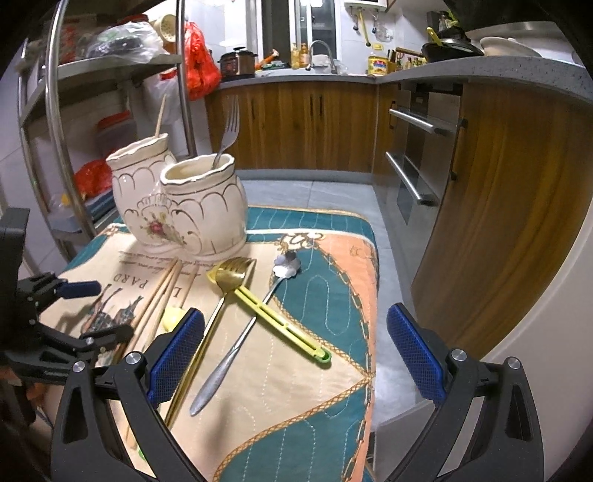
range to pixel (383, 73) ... 125.0 centimeters
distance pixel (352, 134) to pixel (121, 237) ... 146.6 centimeters
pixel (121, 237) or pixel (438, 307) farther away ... pixel (438, 307)
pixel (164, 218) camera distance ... 20.5 centimeters
